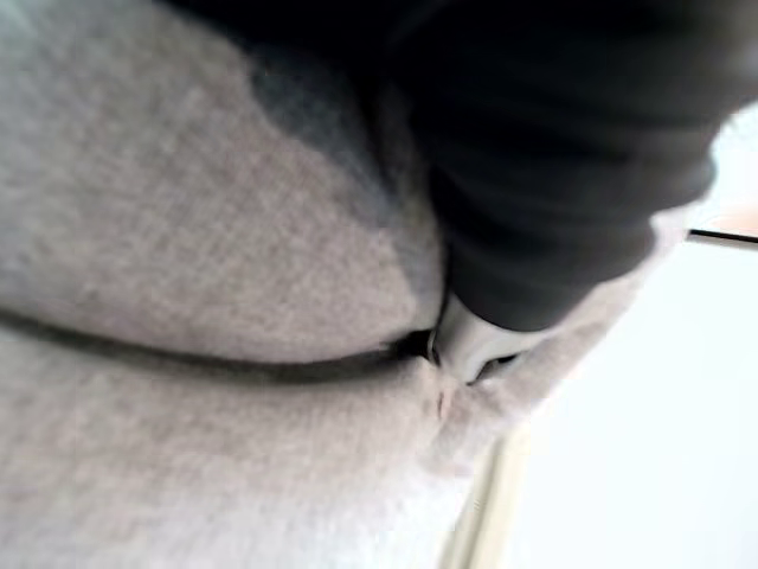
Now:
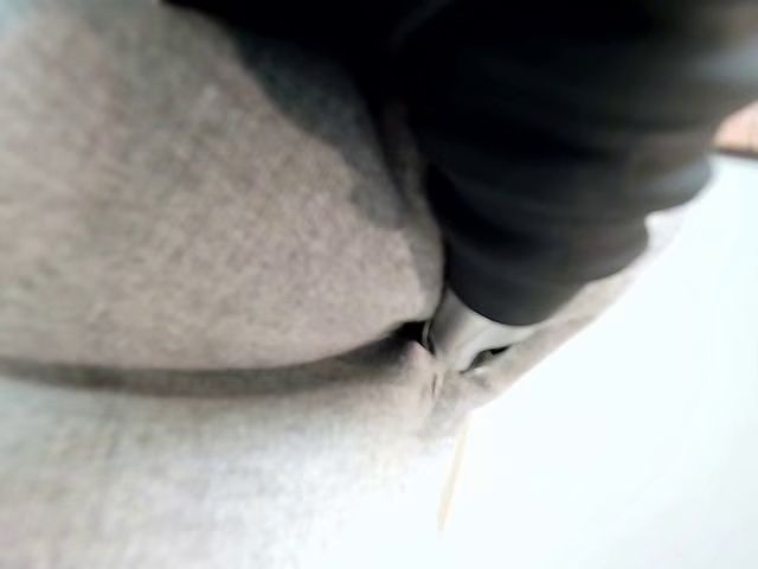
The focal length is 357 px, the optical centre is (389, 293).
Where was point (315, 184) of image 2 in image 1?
moved
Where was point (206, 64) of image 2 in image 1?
moved
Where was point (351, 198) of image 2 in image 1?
moved
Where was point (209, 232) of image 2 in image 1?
moved
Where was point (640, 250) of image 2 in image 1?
on the gripper
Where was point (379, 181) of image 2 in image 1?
moved
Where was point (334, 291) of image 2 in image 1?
moved
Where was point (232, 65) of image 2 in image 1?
moved
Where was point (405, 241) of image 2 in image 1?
moved
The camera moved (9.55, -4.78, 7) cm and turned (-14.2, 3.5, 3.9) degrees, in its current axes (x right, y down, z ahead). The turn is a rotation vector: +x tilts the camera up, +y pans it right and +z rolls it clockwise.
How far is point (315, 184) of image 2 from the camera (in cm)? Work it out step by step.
In image 1: it moved, so can't triangulate
Depth ~ 6.3 cm
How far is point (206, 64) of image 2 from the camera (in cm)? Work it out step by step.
In image 1: it moved, so can't triangulate
Depth ~ 5.1 cm
